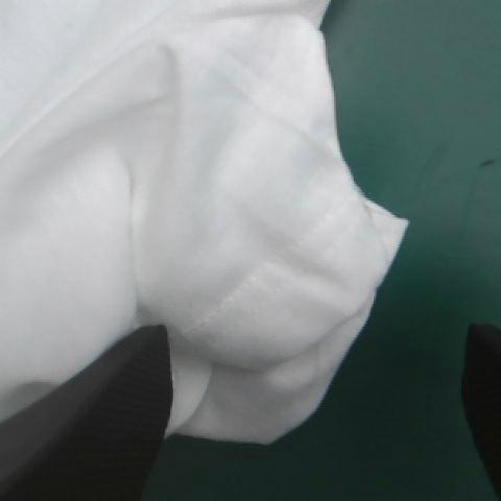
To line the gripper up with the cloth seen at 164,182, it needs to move 34 mm to the left.
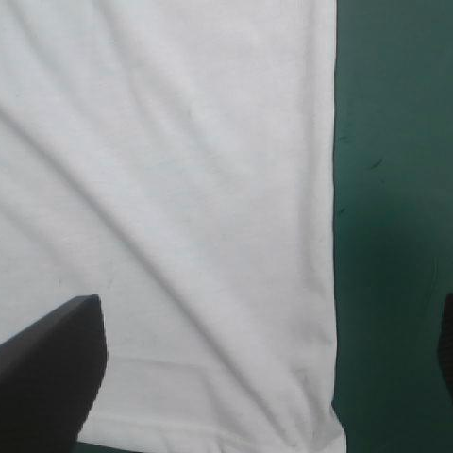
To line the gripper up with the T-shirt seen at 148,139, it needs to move 71 mm to the left.
